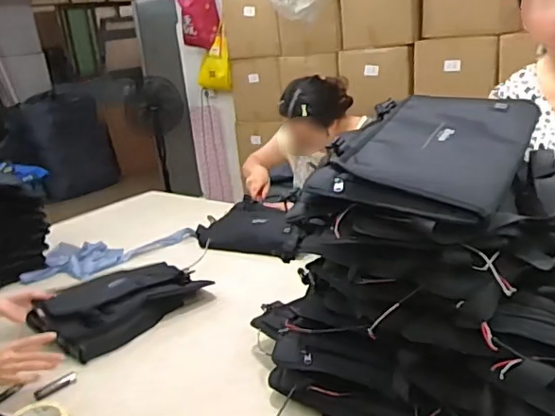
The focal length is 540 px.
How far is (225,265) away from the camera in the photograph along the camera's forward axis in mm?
1297

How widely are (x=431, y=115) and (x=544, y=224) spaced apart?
233mm

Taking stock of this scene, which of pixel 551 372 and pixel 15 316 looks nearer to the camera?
pixel 551 372

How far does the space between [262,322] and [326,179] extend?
1.212ft

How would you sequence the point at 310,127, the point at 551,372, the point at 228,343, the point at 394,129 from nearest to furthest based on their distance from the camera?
the point at 551,372 → the point at 394,129 → the point at 228,343 → the point at 310,127

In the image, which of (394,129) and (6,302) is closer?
(394,129)

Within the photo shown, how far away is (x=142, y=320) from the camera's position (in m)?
1.080

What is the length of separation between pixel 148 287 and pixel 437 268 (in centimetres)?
63.2

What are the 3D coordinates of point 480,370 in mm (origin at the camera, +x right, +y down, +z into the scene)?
(258, 206, 692)

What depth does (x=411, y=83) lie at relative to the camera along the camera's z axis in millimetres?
2628

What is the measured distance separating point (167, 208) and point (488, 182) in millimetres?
1423

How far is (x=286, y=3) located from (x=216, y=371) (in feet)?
7.551

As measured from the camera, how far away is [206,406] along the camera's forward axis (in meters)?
0.792

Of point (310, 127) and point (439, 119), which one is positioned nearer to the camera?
point (439, 119)

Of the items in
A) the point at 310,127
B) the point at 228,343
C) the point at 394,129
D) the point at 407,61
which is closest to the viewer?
the point at 394,129

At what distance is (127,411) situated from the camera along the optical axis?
77.9 cm

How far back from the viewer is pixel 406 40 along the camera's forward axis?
2.624 metres

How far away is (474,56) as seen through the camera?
2.482m

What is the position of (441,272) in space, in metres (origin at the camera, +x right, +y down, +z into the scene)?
(0.210, 0.084, 0.702)

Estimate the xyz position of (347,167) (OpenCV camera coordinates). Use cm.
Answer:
(9.3, -5.3, 72.6)

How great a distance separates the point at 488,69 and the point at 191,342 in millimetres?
2004

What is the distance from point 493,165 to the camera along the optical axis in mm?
710

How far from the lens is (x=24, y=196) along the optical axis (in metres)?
1.321
